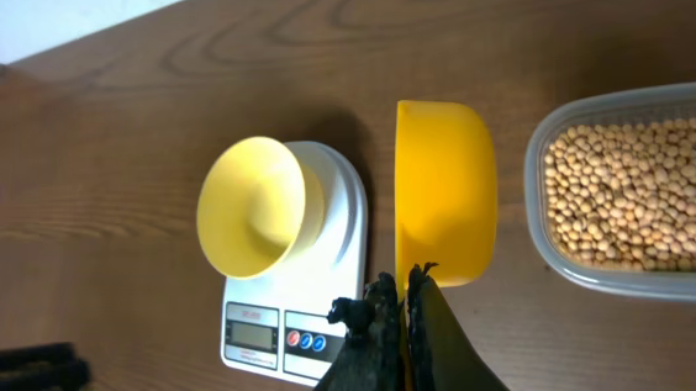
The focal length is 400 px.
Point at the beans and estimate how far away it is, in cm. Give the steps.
Position in the image: (668, 194)
Edges: (665, 121), (665, 269)
Apparent span = 269 - 121 = 148 px
Real span ~ 9.3 cm
Depth = focal length * real span / apparent span = 400 * 9.3 / 148 = 25.1 cm
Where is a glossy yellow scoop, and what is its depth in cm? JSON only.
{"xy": [446, 194], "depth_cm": 10.9}
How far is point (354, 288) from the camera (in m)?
0.344
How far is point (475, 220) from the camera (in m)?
0.109
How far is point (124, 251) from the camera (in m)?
0.519
